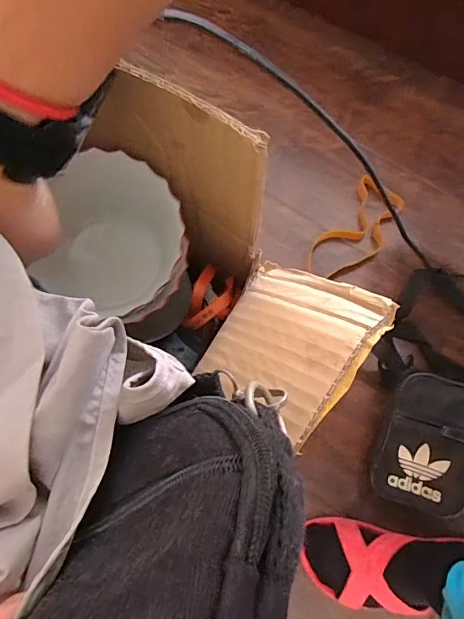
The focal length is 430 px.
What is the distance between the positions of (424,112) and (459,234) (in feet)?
0.792

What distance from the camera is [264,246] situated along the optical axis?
69.1cm

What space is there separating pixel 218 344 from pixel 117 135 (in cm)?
14.5

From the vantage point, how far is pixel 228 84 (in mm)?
797

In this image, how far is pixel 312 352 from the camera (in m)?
0.223

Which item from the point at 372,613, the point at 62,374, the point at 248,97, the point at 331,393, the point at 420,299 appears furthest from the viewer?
the point at 248,97

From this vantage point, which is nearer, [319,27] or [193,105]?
[193,105]

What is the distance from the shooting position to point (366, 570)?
1.717 ft

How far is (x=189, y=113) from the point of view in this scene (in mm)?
228

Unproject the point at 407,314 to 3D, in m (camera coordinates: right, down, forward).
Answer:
(0.267, 0.008, 0.662)

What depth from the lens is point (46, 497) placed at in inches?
6.53

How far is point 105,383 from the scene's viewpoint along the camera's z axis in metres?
0.187

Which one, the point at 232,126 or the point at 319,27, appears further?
the point at 319,27

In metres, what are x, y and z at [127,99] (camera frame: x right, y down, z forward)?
(-0.059, -0.119, 0.246)

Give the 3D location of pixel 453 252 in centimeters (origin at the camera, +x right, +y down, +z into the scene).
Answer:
(35.0, -9.0, 68.6)

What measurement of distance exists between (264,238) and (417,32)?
0.455 meters

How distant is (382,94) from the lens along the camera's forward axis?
78.6 cm

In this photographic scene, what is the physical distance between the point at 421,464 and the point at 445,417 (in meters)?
0.070

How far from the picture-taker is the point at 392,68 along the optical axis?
2.629 feet

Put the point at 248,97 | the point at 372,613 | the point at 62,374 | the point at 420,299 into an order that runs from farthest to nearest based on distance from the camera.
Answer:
1. the point at 248,97
2. the point at 420,299
3. the point at 372,613
4. the point at 62,374

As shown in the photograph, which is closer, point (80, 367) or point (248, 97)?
point (80, 367)

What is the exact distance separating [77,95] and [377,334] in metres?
0.174

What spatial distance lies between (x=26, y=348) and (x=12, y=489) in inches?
1.93
